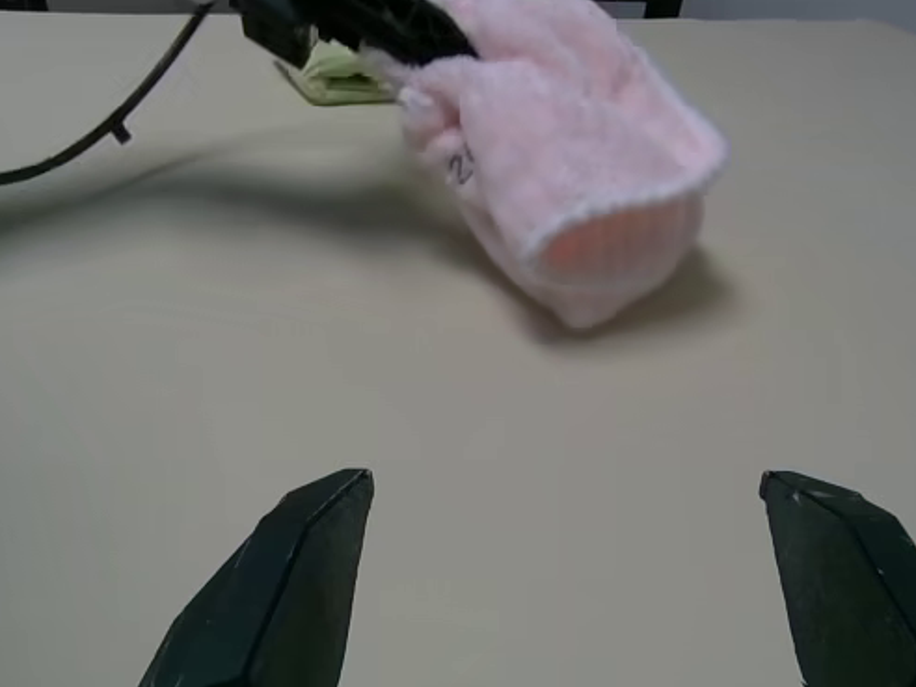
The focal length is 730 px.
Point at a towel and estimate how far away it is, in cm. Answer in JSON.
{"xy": [572, 155], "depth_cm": 28.8}
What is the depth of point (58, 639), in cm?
17.8
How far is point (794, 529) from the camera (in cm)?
11.1
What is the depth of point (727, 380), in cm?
30.0
